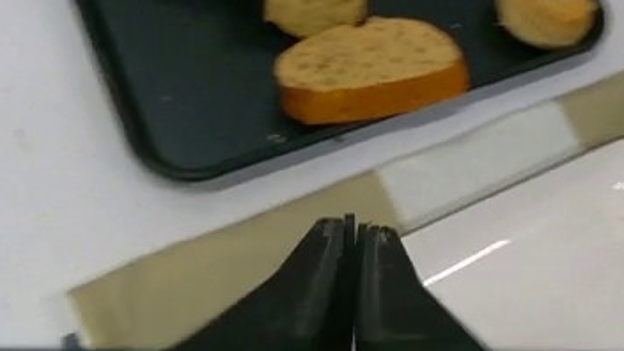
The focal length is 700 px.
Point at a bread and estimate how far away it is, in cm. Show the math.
Position in the image: (389, 66)
Endpoints: (280, 88), (460, 50)
Apparent size = √((460 − 280)² + (88 − 50)²) = 184 px
Real size ≈ 11.2 cm
Depth = focal length × real size ÷ apparent size = 700 × 11.2 ÷ 184 = 42.6 cm
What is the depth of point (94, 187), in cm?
38.1
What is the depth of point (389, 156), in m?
0.425
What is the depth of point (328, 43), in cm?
42.4
